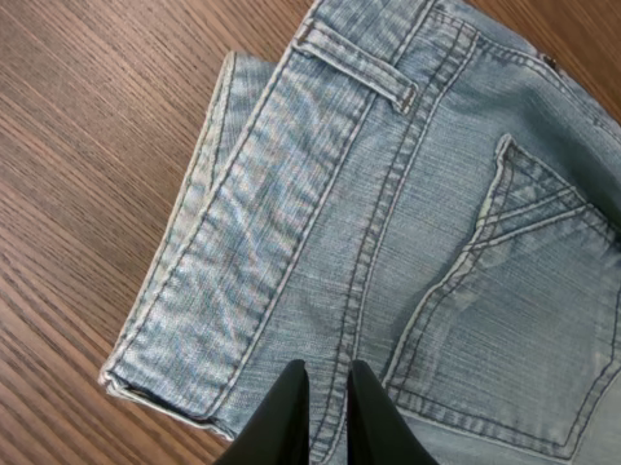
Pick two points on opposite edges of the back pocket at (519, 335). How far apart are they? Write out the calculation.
Actual size ≈ 12.5 cm
Opposite edges: (470, 433), (587, 203)
Size in pixels = sqrt((587 - 470)^2 + (433 - 203)^2) = 258 px
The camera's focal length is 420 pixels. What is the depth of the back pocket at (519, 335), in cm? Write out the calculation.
Distance = focal length * actual size / size in pixels = 420 * 12.5 / 258 = 20.3 cm
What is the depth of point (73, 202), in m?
0.172
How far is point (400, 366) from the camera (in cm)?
18.6
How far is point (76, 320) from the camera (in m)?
0.175
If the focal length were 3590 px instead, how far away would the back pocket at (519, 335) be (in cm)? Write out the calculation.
Distance = focal length * actual size / size in pixels = 3590 * 12.5 / 258 = 173.9 cm
